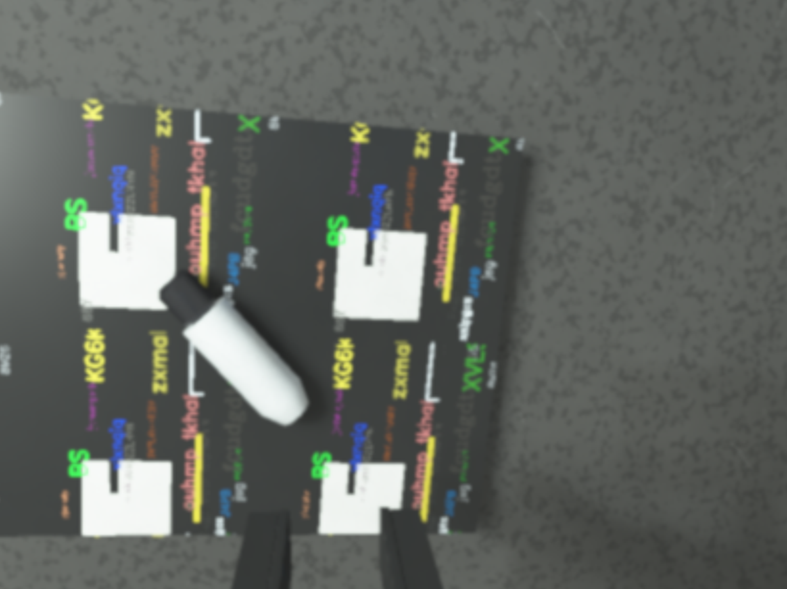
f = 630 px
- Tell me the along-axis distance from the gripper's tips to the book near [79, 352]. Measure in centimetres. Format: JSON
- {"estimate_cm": 7.3}
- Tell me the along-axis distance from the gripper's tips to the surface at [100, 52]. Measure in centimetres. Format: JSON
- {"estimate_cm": 8.8}
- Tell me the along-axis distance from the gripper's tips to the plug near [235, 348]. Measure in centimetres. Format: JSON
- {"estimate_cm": 6.4}
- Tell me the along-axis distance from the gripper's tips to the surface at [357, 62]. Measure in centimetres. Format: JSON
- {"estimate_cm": 9.8}
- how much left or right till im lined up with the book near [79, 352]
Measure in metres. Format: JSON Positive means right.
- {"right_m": -0.076}
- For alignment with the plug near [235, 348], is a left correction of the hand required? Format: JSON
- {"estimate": true}
